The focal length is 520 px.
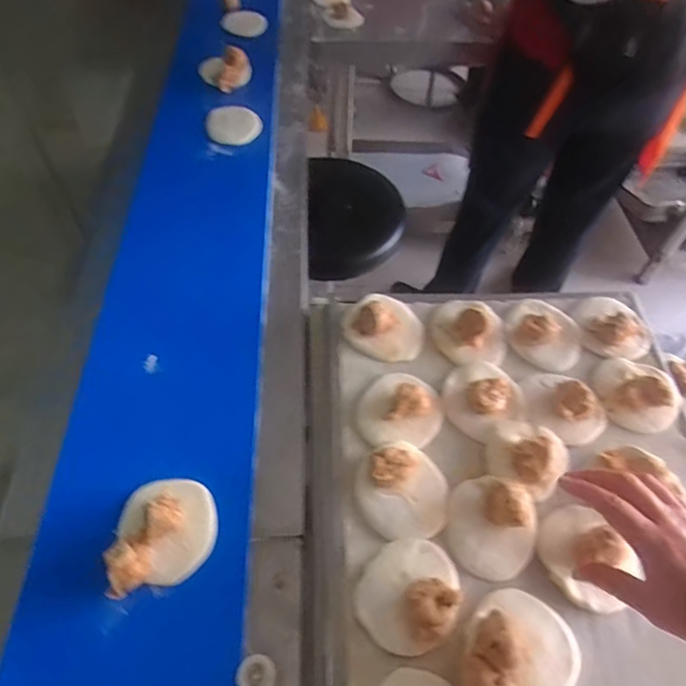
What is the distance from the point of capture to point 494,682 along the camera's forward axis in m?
0.404

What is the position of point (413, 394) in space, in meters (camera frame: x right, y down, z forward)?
(0.072, 0.052, 0.537)

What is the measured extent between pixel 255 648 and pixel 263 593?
0.044m

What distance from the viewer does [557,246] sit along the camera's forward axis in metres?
1.592

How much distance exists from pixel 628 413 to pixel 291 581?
39.8 centimetres

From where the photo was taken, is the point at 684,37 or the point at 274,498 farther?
the point at 684,37

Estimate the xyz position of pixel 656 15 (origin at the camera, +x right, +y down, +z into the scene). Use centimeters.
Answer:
(48.6, -50.8, 81.0)

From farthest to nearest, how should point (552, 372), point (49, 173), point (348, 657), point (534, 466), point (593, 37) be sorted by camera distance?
point (49, 173)
point (593, 37)
point (552, 372)
point (534, 466)
point (348, 657)

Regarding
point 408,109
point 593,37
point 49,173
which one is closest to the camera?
point 593,37

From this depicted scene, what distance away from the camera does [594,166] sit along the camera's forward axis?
1.281 meters

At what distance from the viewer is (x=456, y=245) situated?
148.5 centimetres

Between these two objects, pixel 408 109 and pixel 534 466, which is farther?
pixel 408 109

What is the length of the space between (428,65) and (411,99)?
0.627 feet

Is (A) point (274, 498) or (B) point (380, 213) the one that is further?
(B) point (380, 213)

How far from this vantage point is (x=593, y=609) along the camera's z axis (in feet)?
1.515

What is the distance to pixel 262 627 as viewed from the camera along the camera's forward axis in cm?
46.9

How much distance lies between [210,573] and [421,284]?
1.363 meters

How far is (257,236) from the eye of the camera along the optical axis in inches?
29.76

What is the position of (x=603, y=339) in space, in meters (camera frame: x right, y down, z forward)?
(0.308, -0.004, 0.618)

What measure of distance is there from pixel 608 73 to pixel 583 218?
1.935 ft

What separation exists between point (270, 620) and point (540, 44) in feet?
3.248

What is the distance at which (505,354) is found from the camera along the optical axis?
62.1 cm

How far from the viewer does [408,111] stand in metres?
2.404
